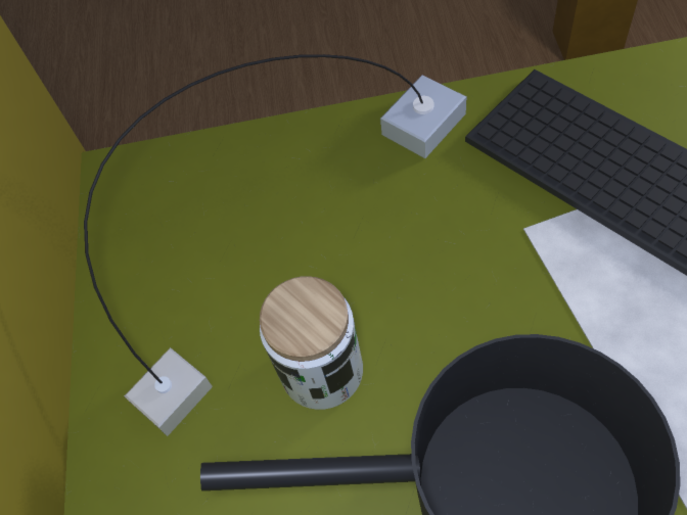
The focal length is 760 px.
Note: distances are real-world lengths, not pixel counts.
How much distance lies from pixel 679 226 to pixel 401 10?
5.580 feet

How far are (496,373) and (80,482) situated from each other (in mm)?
418

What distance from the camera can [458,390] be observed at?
704 millimetres

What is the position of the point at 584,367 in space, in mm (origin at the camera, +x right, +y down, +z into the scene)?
(206, 94, 665)

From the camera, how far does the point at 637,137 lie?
0.86 metres

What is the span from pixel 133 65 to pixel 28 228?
1711 millimetres

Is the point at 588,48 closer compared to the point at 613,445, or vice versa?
the point at 613,445

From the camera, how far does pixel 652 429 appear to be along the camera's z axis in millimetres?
627

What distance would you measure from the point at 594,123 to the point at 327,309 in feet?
1.36

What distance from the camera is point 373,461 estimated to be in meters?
0.60

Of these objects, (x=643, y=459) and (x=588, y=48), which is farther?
(x=588, y=48)

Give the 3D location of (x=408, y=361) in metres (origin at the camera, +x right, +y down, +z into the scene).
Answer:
(0.065, 0.105, 0.771)

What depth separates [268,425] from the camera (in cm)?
75.2

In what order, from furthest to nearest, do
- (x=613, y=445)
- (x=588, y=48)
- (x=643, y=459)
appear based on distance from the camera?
(x=588, y=48) → (x=613, y=445) → (x=643, y=459)

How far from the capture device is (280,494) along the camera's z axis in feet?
2.35

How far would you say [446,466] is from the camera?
711 mm

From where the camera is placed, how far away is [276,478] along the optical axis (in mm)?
591

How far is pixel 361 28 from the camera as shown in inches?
90.93

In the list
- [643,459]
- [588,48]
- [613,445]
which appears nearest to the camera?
[643,459]

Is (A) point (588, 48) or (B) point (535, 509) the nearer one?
(B) point (535, 509)

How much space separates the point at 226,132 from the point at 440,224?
0.979 feet

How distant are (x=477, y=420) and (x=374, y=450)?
10.2 centimetres

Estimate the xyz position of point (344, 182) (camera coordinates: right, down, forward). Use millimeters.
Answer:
(0, -88, 892)
